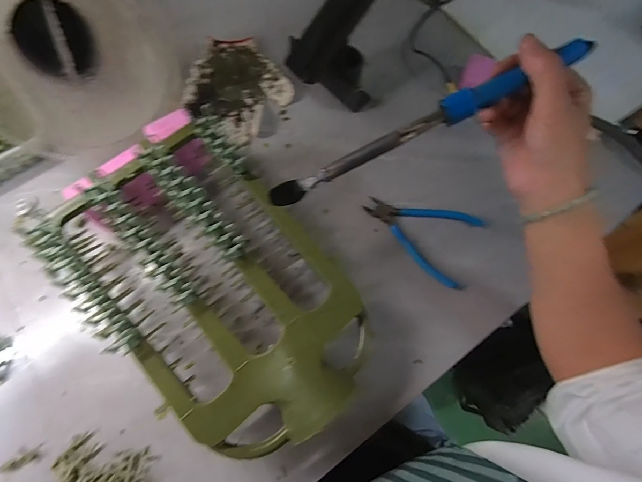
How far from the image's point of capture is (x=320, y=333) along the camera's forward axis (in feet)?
1.081

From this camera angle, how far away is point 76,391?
1.139 ft

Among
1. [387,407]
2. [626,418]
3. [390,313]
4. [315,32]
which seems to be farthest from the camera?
[315,32]

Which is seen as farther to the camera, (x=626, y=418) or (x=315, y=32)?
(x=315, y=32)

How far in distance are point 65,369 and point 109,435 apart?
0.285ft

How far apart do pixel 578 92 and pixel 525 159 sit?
0.194ft

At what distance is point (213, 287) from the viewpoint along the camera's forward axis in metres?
0.391

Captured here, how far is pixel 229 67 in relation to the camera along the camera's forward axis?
519 millimetres

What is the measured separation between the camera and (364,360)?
0.380m

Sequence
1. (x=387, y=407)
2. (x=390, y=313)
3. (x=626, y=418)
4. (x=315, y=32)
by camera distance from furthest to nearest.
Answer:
(x=315, y=32), (x=390, y=313), (x=387, y=407), (x=626, y=418)

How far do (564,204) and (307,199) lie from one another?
273 mm

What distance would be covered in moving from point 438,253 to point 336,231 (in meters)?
0.130

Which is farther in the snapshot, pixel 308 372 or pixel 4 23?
pixel 4 23

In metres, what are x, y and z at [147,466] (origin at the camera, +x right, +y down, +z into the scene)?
(-0.175, 0.228, 0.326)

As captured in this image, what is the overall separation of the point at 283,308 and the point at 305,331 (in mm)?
31

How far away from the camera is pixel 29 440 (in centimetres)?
32.9

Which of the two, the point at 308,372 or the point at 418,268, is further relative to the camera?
the point at 418,268

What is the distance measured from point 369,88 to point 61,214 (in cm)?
45.0

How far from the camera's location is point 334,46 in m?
0.455

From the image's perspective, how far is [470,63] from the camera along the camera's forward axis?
533 millimetres

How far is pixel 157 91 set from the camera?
1.448ft

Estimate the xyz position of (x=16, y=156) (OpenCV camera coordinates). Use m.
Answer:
(-0.392, -0.108, 0.420)

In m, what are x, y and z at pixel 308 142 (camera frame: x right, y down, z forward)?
(-0.019, -0.140, 0.486)
